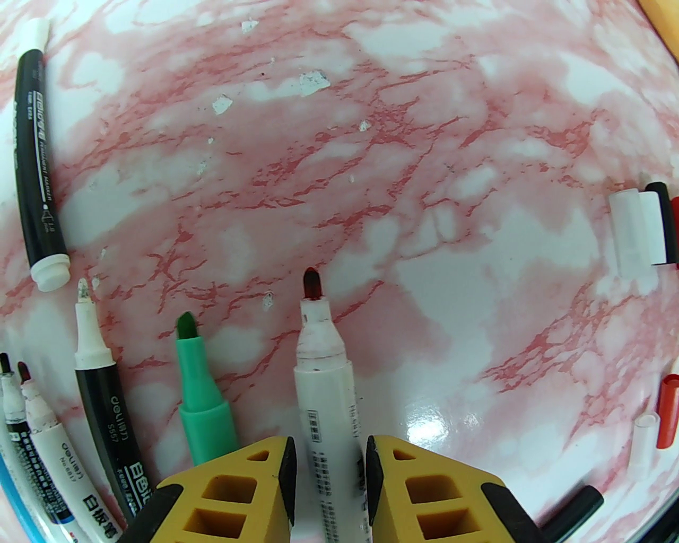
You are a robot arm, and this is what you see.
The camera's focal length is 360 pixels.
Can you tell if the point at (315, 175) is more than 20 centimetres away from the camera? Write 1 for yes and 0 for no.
0

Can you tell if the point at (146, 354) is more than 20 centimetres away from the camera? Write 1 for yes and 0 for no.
0

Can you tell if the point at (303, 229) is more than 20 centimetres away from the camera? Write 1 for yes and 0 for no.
0

